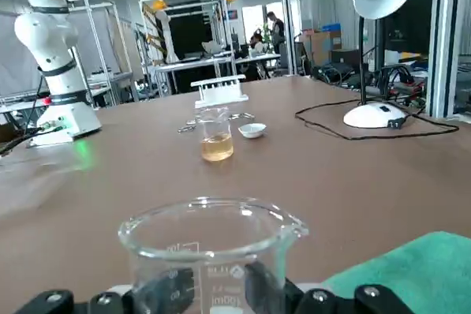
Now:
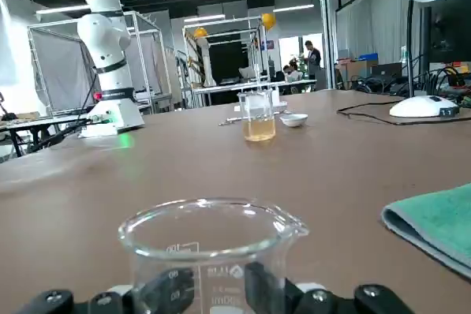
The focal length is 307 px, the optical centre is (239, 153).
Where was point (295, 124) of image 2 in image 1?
[253, 136]
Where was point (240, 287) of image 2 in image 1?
moved
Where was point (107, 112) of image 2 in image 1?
[60, 118]
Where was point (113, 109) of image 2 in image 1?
[65, 114]
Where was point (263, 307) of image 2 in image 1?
moved
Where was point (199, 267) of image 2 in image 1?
moved
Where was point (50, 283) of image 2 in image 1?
out of view
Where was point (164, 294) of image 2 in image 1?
moved
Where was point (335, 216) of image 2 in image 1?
hidden
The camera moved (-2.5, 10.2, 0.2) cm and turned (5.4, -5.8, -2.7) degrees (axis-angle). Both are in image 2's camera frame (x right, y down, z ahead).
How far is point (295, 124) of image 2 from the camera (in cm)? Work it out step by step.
Match in image 1: (253, 136)
Lens distortion: small
Without the rotation = (253, 136) rotated by (-5.4, 5.8, 2.7) degrees = (284, 166)
Disparity in y = 166 - 124 = 42 px
Pixels from centre = 166 - 153 = 13 px
Depth = (focal length * move down - pixels from centre * move ahead) / disparity = (307 * 10.2 - 13 * 0.2) / 42 = (3131.4 - 2.6) / 42 = 3128.8 / 42 = 74.5 cm
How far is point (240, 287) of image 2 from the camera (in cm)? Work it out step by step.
Match in image 1: it moved, so can't triangulate
Estimated depth: about 10.8 cm
